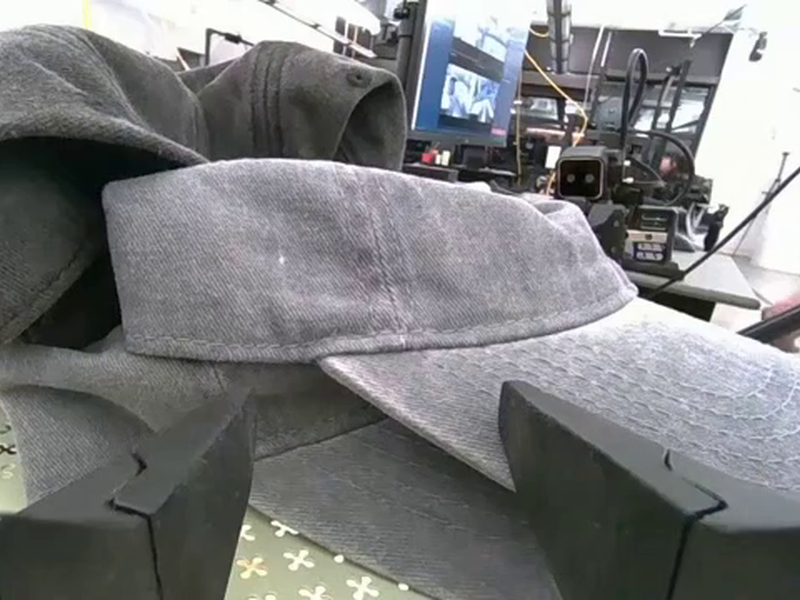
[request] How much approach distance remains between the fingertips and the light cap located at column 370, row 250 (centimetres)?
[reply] 2.9cm.
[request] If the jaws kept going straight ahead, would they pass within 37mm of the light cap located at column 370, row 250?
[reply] Yes
